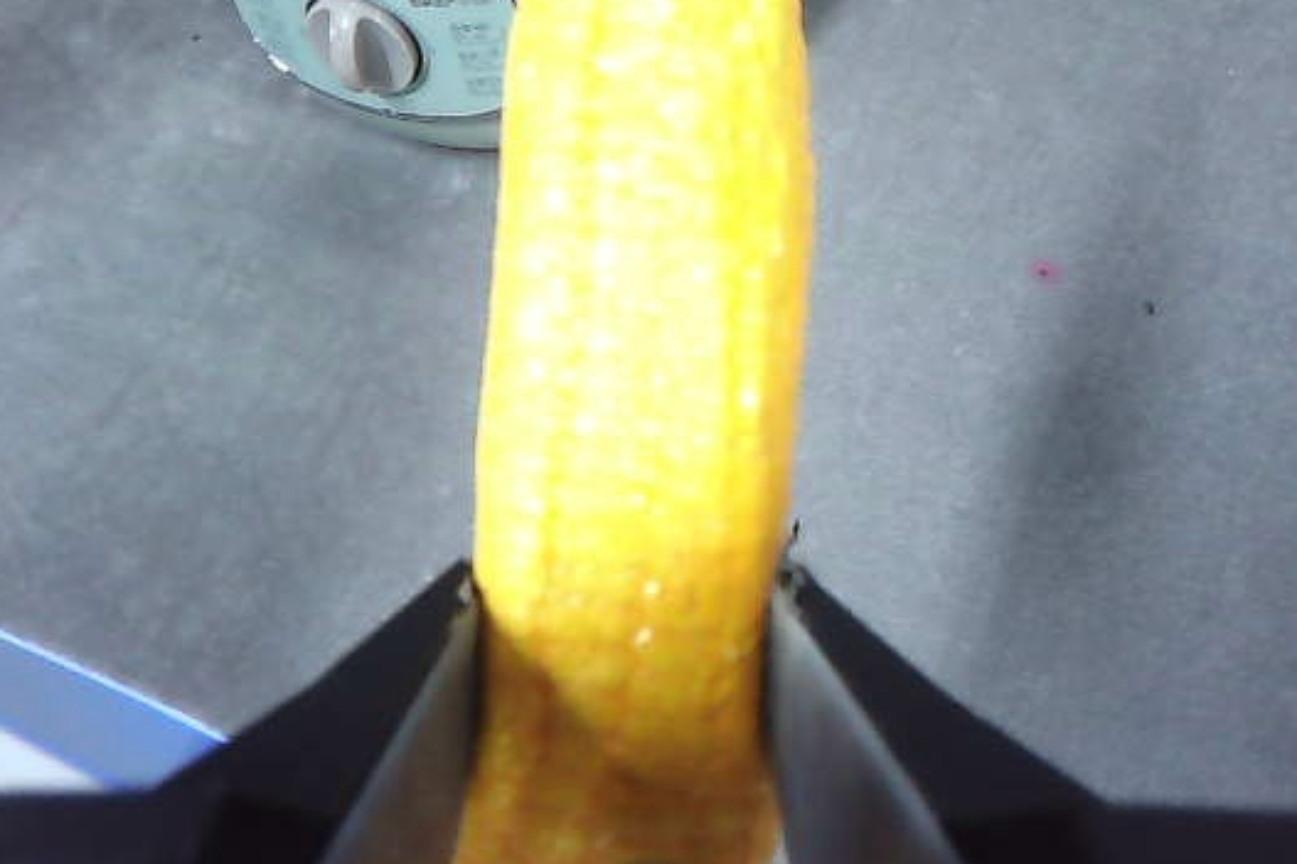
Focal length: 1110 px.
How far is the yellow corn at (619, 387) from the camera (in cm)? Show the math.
Physical size ≈ 3.4 cm
Edge pixels: (482, 379), (799, 399)
Size in the image = √((799 − 482)² + (399 − 379)²) = 318 px
Depth = focal length × physical size / size in the image = 1110 × 3.4 / 318 = 11.9 cm
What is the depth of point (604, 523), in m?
0.113
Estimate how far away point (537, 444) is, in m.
0.115
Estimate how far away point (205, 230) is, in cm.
45.0
